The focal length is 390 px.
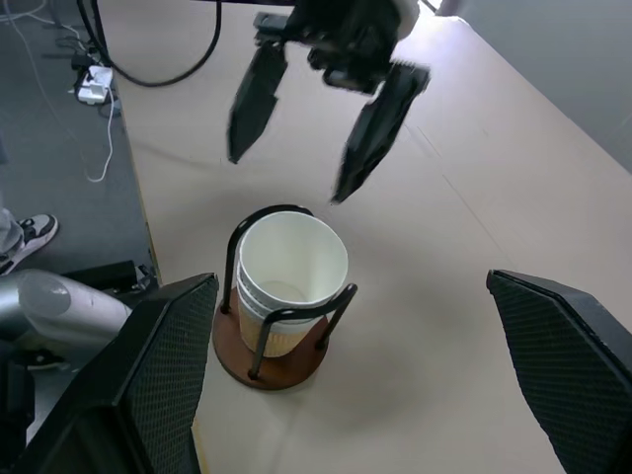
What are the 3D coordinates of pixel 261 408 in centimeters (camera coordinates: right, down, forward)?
(-4.1, 14.3, 32.2)

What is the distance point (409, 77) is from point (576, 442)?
6.93 inches

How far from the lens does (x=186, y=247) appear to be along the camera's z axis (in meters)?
0.393

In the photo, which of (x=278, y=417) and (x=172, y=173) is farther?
(x=172, y=173)

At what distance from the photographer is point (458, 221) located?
52.2cm

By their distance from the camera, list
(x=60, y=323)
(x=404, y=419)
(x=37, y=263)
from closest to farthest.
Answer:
(x=404, y=419) < (x=60, y=323) < (x=37, y=263)

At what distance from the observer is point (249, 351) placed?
13.35 inches

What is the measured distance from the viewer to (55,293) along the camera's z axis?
1.469 feet

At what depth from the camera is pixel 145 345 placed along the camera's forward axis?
6.5 centimetres

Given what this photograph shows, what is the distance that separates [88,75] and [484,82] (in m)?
1.539

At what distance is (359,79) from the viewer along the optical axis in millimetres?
218

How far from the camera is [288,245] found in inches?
11.45

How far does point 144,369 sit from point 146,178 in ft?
1.347

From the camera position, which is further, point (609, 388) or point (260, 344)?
point (260, 344)

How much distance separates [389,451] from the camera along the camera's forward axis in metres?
0.327

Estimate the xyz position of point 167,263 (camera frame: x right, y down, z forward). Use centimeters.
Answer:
(-13.9, 2.5, 37.7)

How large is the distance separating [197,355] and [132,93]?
51.2 cm
